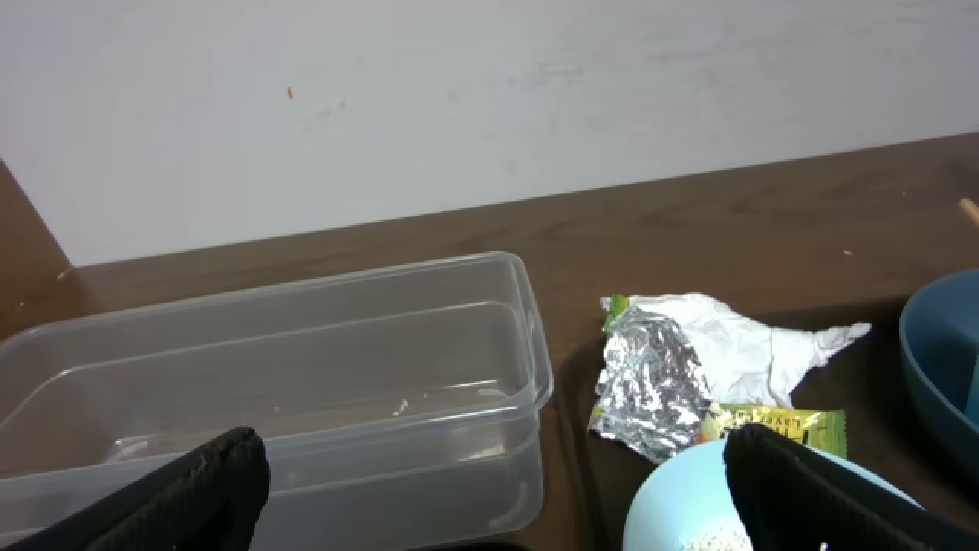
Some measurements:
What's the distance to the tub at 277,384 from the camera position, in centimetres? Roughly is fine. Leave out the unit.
34
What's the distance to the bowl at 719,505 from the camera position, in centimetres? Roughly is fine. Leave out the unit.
23
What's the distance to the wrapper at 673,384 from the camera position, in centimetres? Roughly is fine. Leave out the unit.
29
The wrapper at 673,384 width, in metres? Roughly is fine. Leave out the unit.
0.06
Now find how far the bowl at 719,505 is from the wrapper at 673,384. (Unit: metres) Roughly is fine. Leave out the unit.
0.08
